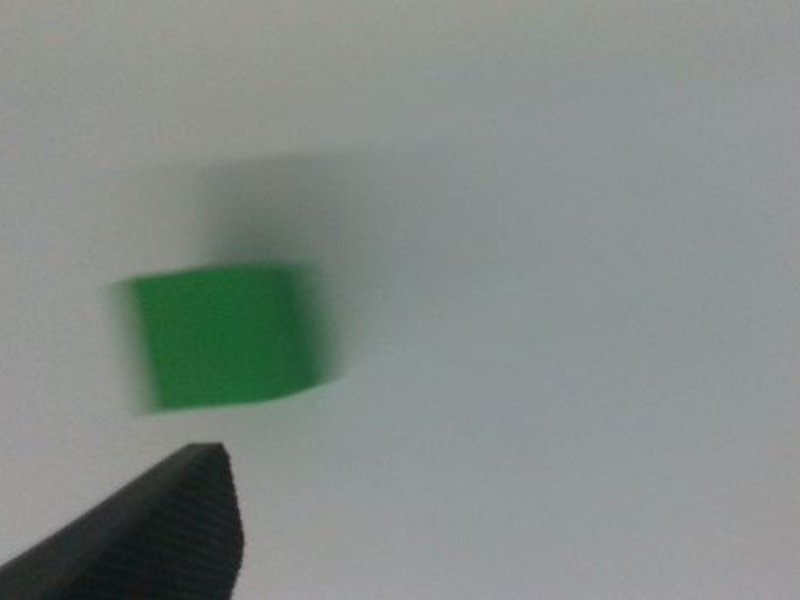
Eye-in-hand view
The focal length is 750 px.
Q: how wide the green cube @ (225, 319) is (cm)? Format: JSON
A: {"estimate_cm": 6}
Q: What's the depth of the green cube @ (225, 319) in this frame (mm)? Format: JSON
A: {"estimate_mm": 254}
